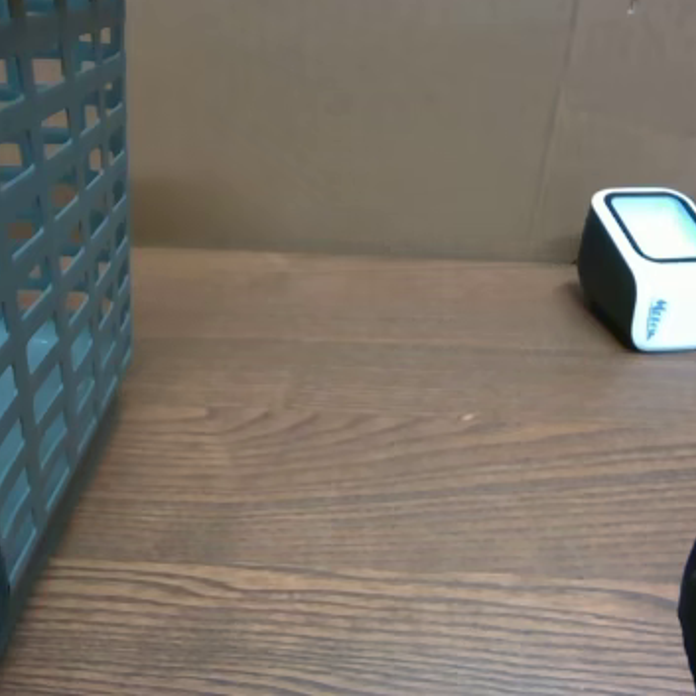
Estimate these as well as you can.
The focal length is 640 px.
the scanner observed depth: 45.7 centimetres
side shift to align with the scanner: right 23.8 centimetres
